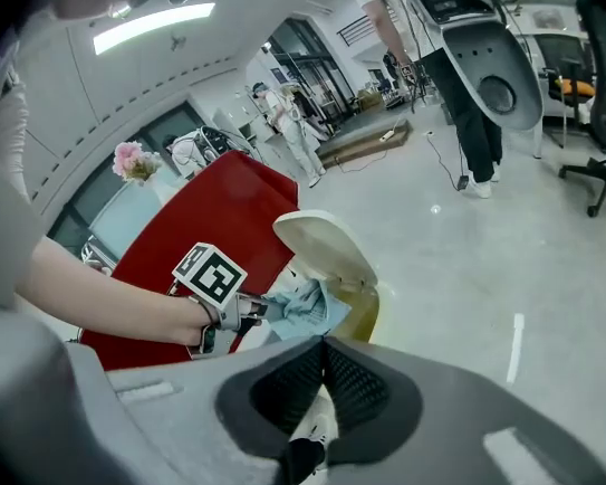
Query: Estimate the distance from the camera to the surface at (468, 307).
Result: approx. 44.0 centimetres
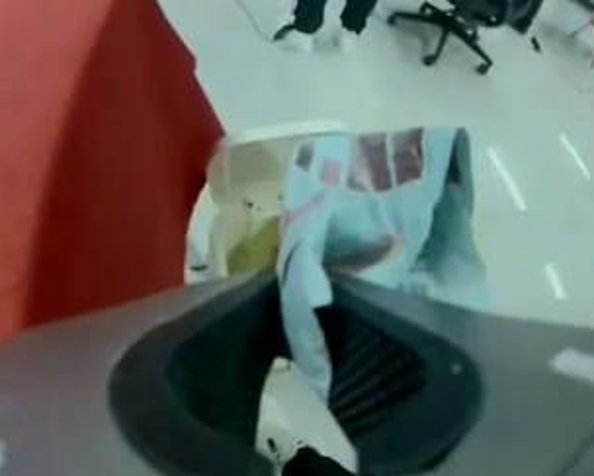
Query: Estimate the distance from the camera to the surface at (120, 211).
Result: approx. 13.6 centimetres
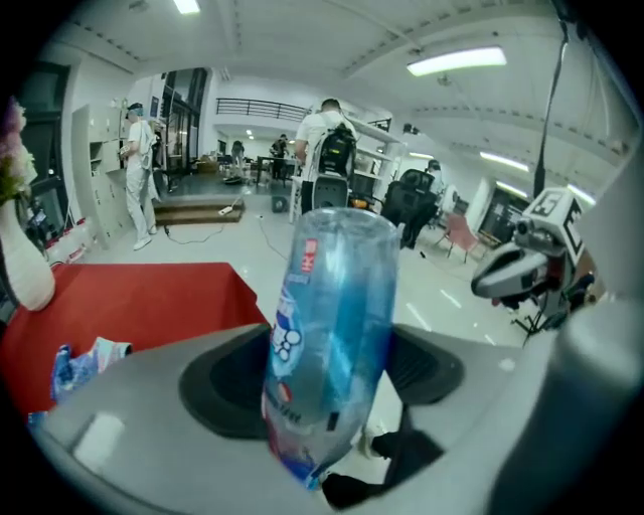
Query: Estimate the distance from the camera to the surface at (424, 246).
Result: approx. 277.8 centimetres
